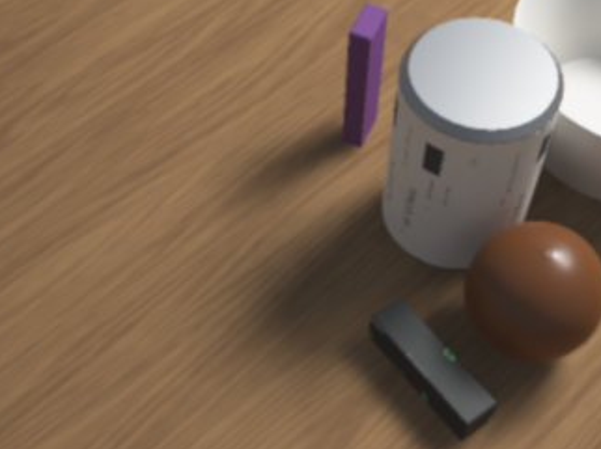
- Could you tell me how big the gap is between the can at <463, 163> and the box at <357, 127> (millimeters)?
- approximately 27 millimetres
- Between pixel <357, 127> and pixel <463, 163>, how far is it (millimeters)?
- approximately 117 millimetres
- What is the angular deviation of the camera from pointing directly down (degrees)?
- approximately 35 deg
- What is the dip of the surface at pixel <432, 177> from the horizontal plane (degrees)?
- approximately 90 deg
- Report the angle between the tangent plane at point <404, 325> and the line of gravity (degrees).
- approximately 90 deg
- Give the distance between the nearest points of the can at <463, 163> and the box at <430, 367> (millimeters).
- approximately 33 millimetres
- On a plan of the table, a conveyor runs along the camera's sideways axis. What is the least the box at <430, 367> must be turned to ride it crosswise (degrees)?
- approximately 37 deg
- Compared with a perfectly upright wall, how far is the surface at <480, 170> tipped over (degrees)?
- approximately 0 deg
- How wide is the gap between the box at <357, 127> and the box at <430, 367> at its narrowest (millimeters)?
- approximately 108 millimetres
